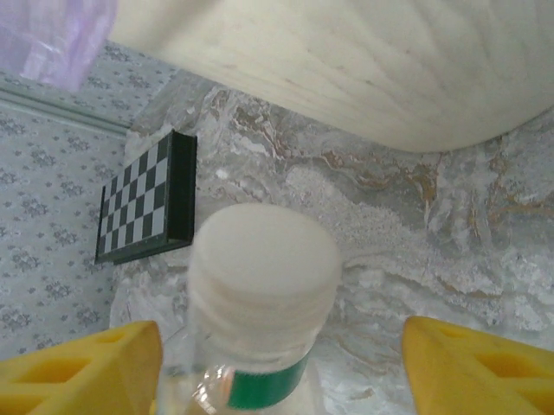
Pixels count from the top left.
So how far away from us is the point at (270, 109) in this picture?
416mm, roughly.
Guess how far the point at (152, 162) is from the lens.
It's roughly 568mm from the lens.
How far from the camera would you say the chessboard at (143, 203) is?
570mm.
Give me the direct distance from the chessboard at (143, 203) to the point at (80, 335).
Around 386mm.
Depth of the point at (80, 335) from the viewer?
Depth: 729mm.
